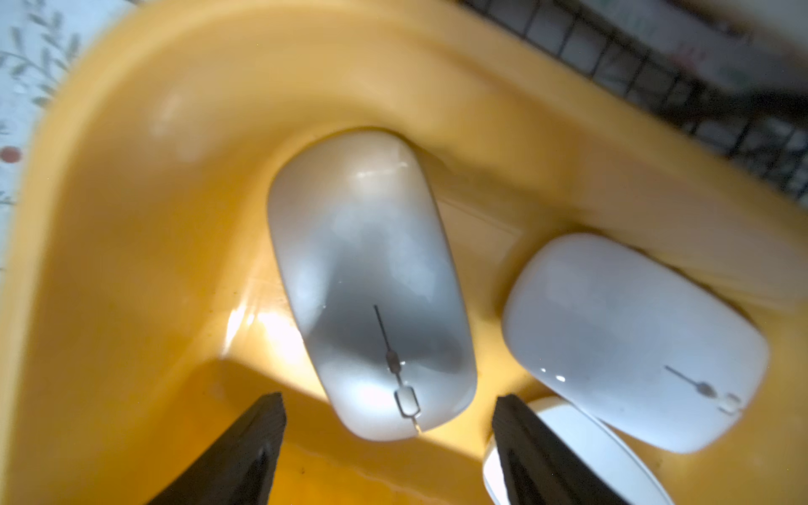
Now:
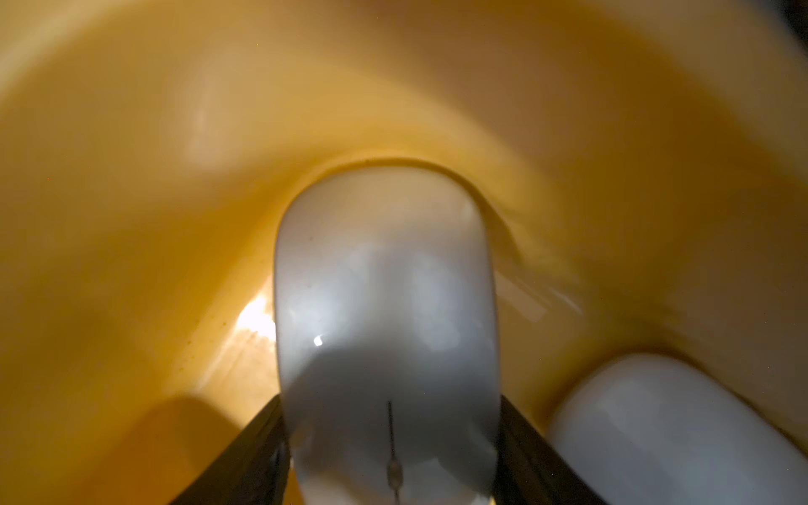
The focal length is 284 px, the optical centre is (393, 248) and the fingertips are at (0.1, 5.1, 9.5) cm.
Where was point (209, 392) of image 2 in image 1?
[236, 352]
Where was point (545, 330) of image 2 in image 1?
[490, 245]
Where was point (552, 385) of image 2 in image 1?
[501, 281]
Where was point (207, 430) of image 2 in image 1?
[243, 382]
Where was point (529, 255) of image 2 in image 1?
[464, 181]
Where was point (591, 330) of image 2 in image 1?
[523, 233]
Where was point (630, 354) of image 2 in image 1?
[554, 241]
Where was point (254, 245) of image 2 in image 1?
[243, 222]
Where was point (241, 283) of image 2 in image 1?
[241, 256]
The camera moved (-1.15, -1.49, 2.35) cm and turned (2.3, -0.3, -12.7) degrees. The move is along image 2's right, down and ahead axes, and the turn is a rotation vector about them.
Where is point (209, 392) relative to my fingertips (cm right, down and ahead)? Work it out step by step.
Match in image 1: (236, 352)
Lens distortion: small
With the camera's turn undone = (236, 352) rotated by (-2.3, 0.3, 12.7) degrees = (215, 327)
Parallax in y = 327 - 392 = -65 px
Pixels from centre = 327 - 248 = 79 px
Depth = (focal length * move down - pixels from centre * move ahead) / parallax = (284 * (-1.49) - 79 * 2.35) / (-65) = (-423.16 - 185.65) / (-65) = -608.81 / (-65) = 9.4 cm
Right of the camera ~ -6.1 cm
Down from the camera ~ 4.5 cm
Offset = (right, down, depth) - fingertips = (-6.1, 4.5, 9.4) - (0.1, 5.1, 9.5) = (-6.2, -0.6, -0.1) cm
Would closing now pinch that exact spot? no
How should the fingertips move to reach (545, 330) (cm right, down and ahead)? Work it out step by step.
Match in image 1: (490, 245)
Lens distortion: small
With the camera's turn undone = (490, 245) rotated by (-2.3, 0.3, 12.7) degrees = (489, 278)
Parallax in x = 489 - 545 = -56 px
Pixels from centre = 489 - 393 = 96 px
Depth = (focal length * move right - pixels from centre * move ahead) / parallax = (284 * (-1.15) - 96 * 2.35) / (-56) = (-326.6 - 225.6) / (-56) = -552.2 / (-56) = 9.9 cm
Right of the camera ~ 5.3 cm
Down from the camera ~ 2.7 cm
Offset = (right, down, depth) - fingertips = (5.3, 2.7, 9.9) - (0.1, 5.1, 9.5) = (5.2, -2.4, 0.4) cm
Would closing now pinch that exact spot? no
